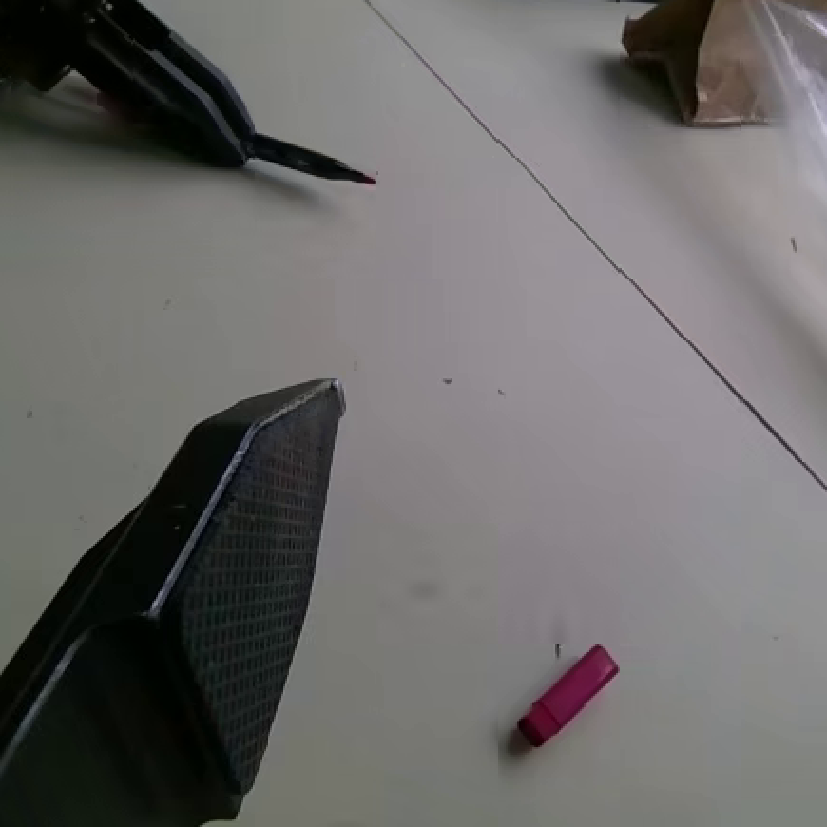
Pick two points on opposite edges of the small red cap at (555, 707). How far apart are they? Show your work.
Physical size ≈ 3.1 cm
Edge pixels: (525, 738), (608, 654)
Size in the image = sqrt((608 - 525)^2 + (738 - 654)^2) = 118 px
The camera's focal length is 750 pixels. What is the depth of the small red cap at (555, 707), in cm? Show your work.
Distance from the camera = focal length * physical size / size in the image = 750 * 3.1 / 118 = 19.7 cm
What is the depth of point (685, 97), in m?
0.473
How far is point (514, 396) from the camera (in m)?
0.267
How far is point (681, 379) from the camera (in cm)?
30.8
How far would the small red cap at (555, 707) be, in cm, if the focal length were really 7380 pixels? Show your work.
Distance from the camera = focal length * physical size / size in the image = 7380 * 3.1 / 118 = 193.9 cm
